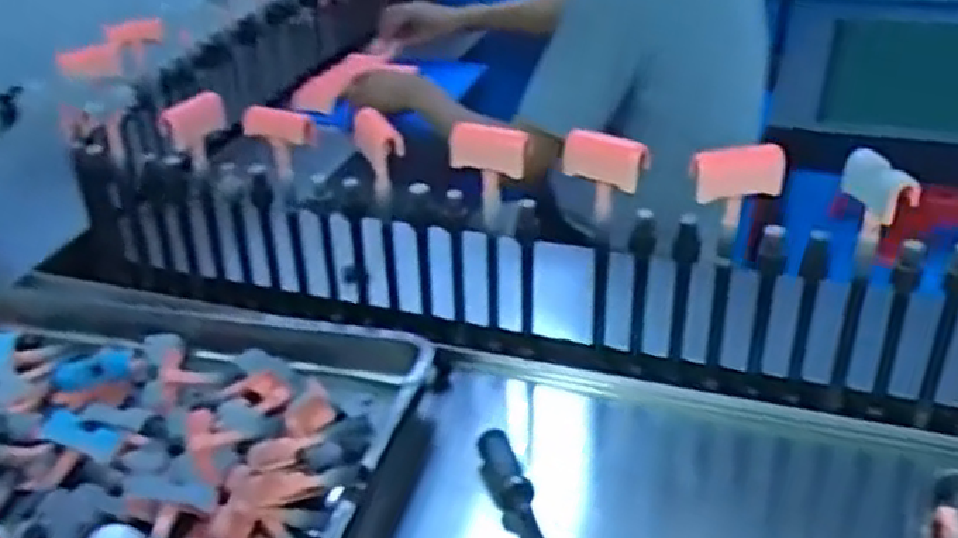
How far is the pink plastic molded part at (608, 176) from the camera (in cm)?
93.4
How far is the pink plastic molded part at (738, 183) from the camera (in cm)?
88.7
